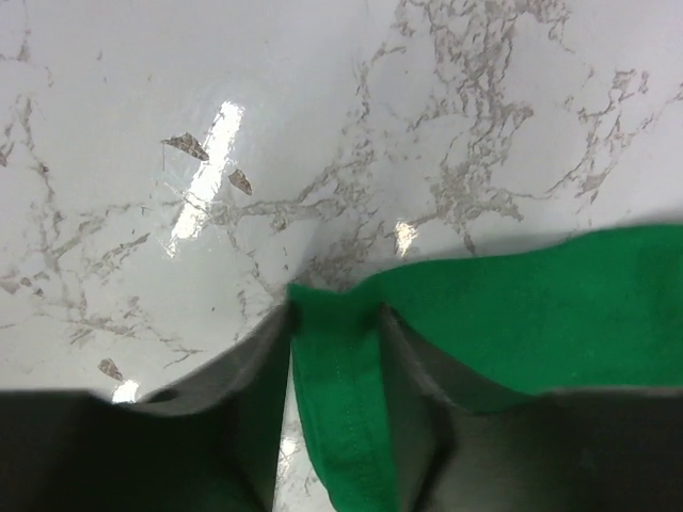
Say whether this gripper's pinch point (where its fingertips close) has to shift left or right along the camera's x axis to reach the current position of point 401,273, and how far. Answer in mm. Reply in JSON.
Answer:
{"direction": "right", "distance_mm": 24}

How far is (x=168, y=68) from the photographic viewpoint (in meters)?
0.13

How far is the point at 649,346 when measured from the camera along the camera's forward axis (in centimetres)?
15.5

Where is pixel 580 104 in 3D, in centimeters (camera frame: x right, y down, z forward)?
(7.8, -5.0, 13.4)

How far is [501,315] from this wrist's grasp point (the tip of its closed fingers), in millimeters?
61

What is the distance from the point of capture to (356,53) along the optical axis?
4.99 inches

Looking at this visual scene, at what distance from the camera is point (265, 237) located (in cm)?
14.4

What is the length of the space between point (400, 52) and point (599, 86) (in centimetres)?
6.5

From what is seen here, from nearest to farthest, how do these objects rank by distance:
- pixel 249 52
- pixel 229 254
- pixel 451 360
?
pixel 451 360
pixel 249 52
pixel 229 254

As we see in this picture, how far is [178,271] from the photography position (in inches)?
5.80

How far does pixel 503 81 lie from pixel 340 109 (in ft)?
0.17

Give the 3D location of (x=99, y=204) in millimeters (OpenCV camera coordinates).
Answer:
(-80, -18, 139)

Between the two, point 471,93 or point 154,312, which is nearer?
point 471,93

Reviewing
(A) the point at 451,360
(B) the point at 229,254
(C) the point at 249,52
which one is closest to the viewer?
(A) the point at 451,360

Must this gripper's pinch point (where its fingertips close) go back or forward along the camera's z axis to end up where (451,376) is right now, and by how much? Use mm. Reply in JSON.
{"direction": "back", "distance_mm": 64}

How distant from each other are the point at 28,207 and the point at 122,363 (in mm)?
64

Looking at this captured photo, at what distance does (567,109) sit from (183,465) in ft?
0.47

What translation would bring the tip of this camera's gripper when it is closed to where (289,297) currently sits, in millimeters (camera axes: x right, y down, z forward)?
(-16, -6, 2)

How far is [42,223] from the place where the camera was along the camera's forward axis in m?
0.14

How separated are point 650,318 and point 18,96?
0.742 feet

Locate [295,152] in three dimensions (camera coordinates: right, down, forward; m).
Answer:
(-0.014, -0.034, 0.136)

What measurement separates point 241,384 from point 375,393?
0.09 metres

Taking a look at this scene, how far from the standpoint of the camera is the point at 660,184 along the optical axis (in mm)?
143

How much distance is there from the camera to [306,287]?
0.494 ft

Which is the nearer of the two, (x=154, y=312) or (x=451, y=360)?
(x=451, y=360)

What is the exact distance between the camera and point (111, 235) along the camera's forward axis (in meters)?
0.14

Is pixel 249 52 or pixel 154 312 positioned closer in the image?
pixel 249 52
